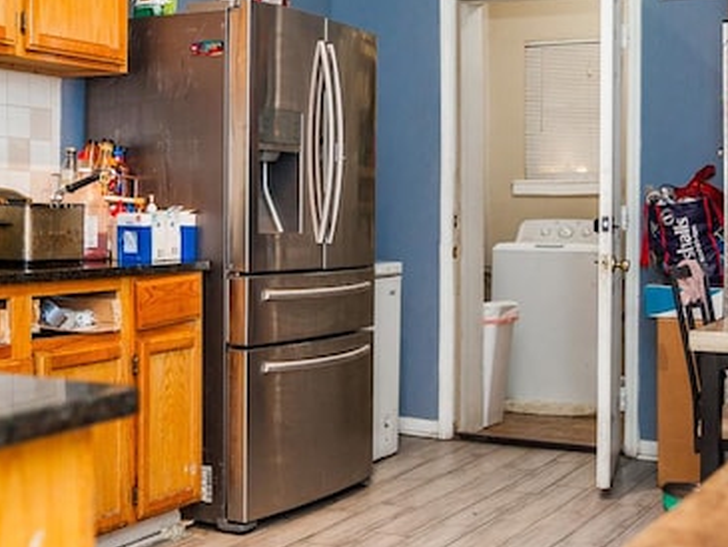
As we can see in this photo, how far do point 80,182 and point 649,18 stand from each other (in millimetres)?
2636

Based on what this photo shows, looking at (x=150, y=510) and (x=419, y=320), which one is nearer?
(x=150, y=510)

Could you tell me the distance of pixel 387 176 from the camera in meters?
5.83

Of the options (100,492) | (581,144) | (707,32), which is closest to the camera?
(100,492)

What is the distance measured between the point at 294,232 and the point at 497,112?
3656mm

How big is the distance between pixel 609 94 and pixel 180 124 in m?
1.61

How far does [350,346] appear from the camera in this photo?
14.6 feet

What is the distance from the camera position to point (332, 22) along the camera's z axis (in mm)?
4356

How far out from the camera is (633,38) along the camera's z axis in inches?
205

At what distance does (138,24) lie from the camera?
13.6 ft

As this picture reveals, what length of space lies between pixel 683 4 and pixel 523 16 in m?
2.39

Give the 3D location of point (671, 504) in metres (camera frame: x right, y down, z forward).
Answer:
(1.07, 0.80, 4.25)

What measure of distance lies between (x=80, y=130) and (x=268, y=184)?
2.31 ft

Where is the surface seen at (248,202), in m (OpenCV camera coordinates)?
(-0.38, -0.23, 3.97)

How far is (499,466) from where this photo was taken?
5121 millimetres

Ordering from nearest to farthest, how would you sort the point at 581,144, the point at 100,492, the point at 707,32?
the point at 100,492
the point at 707,32
the point at 581,144

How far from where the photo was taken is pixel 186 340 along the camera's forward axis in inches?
155

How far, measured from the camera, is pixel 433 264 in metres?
5.73

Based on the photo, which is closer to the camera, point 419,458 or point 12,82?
point 12,82

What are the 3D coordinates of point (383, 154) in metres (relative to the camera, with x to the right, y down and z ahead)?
(0.10, -0.57, 5.84)

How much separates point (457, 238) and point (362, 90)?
1348mm

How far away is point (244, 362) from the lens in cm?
400
